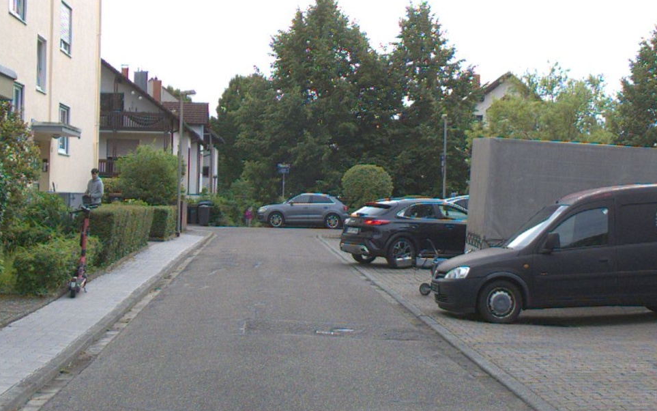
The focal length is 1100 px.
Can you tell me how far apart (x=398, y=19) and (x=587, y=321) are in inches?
1745

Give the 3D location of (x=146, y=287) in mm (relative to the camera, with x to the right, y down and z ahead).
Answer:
(-2864, 1236, 17248)

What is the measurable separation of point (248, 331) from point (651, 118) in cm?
4776

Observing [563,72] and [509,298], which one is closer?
[509,298]

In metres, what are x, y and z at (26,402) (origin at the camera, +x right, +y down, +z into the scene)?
(-2.24, 1.39, 8.11)

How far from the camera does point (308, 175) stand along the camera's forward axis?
2232 inches

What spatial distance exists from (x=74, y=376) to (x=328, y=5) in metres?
47.9

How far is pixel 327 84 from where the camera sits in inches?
2136

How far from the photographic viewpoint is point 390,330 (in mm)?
12732

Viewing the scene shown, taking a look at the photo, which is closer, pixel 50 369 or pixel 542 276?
pixel 50 369

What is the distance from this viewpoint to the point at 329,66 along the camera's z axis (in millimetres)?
54663

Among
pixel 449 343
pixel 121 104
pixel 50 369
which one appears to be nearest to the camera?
pixel 50 369

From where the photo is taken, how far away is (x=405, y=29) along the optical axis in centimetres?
5714

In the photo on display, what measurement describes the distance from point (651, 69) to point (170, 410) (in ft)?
174

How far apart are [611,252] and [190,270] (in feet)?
32.6

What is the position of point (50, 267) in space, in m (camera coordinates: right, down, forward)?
(-3.73, 0.80, 14.61)

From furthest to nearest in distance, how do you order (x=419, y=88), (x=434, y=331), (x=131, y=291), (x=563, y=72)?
(x=419, y=88) > (x=563, y=72) > (x=131, y=291) > (x=434, y=331)

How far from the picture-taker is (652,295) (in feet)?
48.2

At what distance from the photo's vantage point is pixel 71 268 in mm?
15825

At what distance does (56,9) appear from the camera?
98.0ft

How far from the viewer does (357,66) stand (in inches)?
2215

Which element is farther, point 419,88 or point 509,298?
point 419,88

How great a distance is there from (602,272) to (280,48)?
42842 mm
